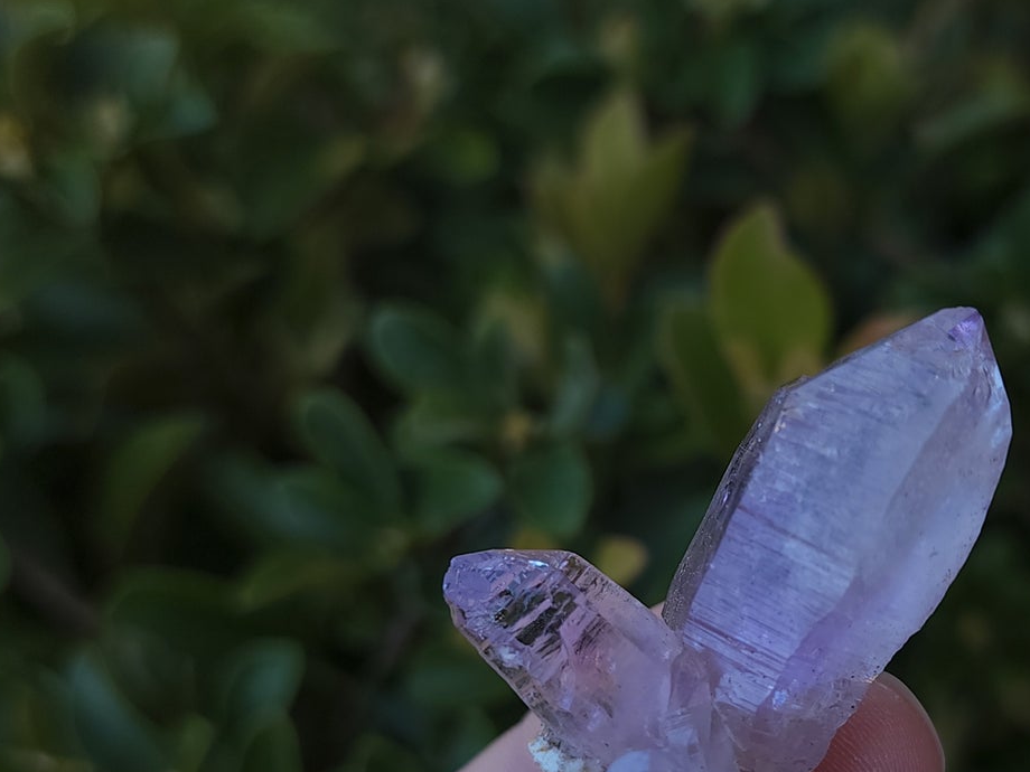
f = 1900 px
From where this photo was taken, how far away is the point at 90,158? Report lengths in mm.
The point at 90,158 appears at a camera distance of 461 mm.
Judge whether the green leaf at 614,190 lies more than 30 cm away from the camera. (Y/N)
Y
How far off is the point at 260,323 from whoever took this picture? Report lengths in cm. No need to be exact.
From the viewpoint of this photo, the point at 260,323 is 53 cm away.
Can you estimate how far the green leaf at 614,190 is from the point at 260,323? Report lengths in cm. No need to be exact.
Measured point to point, the point at 260,323 and the green leaf at 614,190 are 12 cm apart.
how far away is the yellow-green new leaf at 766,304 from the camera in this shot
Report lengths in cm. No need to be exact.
The yellow-green new leaf at 766,304 lies at roughly 42 cm from the camera.
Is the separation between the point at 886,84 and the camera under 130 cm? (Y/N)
Y
